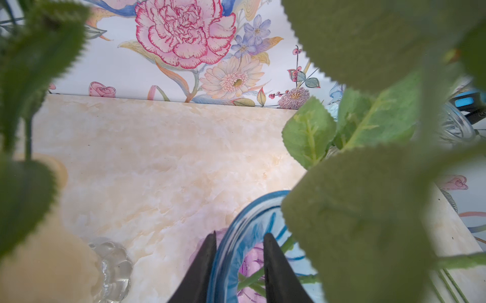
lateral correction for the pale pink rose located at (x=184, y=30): left
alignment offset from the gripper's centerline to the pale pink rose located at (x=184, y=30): left by 0.09 m, up by 0.12 m
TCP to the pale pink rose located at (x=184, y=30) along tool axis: 0.27 m
